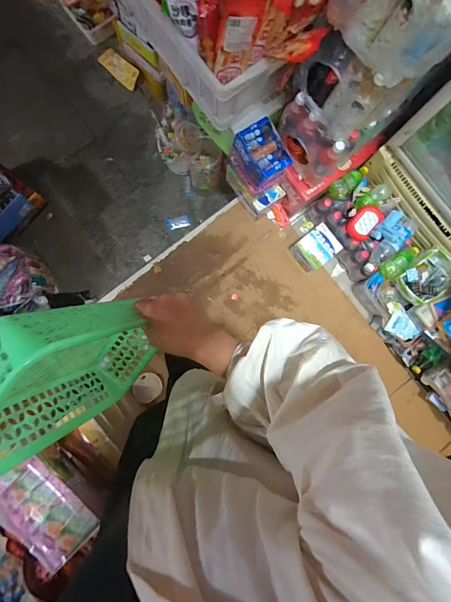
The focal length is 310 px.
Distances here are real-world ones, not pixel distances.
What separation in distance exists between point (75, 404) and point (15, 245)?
96.0cm

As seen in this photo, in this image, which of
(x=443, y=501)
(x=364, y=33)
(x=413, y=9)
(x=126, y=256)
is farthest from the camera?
(x=126, y=256)

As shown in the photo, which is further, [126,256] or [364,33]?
[126,256]

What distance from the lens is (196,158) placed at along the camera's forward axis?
49.60 inches

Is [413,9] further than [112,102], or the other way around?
[112,102]

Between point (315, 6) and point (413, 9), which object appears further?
point (315, 6)

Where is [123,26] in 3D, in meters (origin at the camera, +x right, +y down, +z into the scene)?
(-0.377, -1.014, 1.141)

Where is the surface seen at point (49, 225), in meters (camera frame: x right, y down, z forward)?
(-0.713, -0.304, 1.248)

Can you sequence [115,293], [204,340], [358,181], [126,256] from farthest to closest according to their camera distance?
1. [126,256]
2. [115,293]
3. [358,181]
4. [204,340]

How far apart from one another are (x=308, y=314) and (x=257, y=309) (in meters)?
0.205

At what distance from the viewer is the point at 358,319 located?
4.110 ft

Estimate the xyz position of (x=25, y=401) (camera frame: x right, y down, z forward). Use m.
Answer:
(-0.275, 0.137, 0.423)

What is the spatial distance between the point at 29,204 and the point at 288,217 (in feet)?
3.243

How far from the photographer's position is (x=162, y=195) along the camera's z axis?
4.646 feet

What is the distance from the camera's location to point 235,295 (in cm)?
122.2

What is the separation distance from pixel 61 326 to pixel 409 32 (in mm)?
761

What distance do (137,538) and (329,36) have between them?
975mm

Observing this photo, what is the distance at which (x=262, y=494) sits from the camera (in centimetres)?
22.8

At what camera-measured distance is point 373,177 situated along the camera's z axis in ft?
3.685

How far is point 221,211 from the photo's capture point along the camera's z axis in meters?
1.246

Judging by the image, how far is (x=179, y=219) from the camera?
1.353 metres

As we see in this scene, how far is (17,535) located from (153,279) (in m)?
0.817

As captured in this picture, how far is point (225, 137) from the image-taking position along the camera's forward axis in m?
1.081
